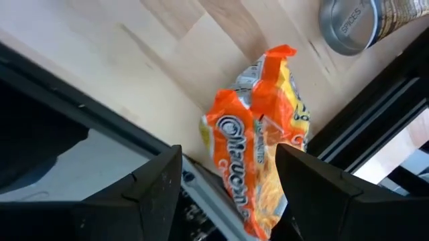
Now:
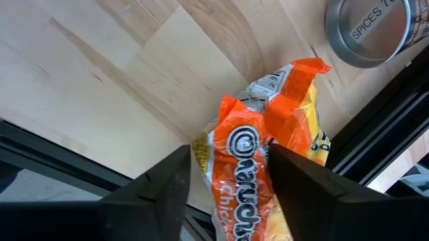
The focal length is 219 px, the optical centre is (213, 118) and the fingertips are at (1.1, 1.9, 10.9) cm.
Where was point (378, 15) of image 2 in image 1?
[358, 14]
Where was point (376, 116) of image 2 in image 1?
[370, 99]
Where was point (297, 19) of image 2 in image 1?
[296, 18]
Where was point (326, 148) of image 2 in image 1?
[305, 118]
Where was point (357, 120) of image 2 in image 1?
[353, 103]
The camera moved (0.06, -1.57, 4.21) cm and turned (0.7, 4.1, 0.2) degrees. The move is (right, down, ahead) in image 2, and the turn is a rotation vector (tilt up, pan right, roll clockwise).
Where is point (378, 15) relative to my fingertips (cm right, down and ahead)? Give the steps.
Same point in image 1: (358, 14)
Lens distortion: small
With the camera's turn undone = (358, 14) rotated by (-0.7, -4.1, -0.2) degrees = (335, 21)
Parallax in x = 335 - 378 = -43 px
Pixels from centre = 335 - 213 = 122 px
Depth = (focal length * move right - pixels from centre * move ahead) / parallax = (219 * 0.06 - 122 * 4.21) / (-43) = (13.14 - 513.62) / (-43) = -500.48 / (-43) = 11.6 cm
Right of the camera = (x - centre x) * depth / focal length = (378 - 213) * 11.6 / 219 = 8.7 cm
Down from the camera = (y - centre y) * depth / focal length = (15 - 118) * 11.6 / 219 = -5.5 cm
Offset = (right, down, depth) - fingertips = (8.7, -5.5, 11.6) - (1.1, 1.9, 10.9) = (7.6, -7.4, 0.7) cm
Between the fingers? no
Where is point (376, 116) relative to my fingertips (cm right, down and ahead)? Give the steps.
Same point in image 1: (370, 99)
Lens distortion: small
With the camera's turn undone = (370, 99) rotated by (-0.7, -4.1, -0.2) degrees = (347, 102)
Parallax in x = 347 - 376 = -29 px
Pixels from centre = 347 - 213 = 134 px
Depth = (focal length * move right - pixels from centre * move ahead) / parallax = (219 * 0.06 - 134 * 4.21) / (-29) = (13.14 - 564.14) / (-29) = -551 / (-29) = 19.0 cm
Right of the camera ≈ 14.3 cm
Down from the camera ≈ -0.2 cm
Offset = (right, down, depth) - fingertips = (14.3, -0.2, 19.0) - (1.1, 1.9, 10.9) = (13.2, -2.1, 8.1) cm
Between the fingers? no
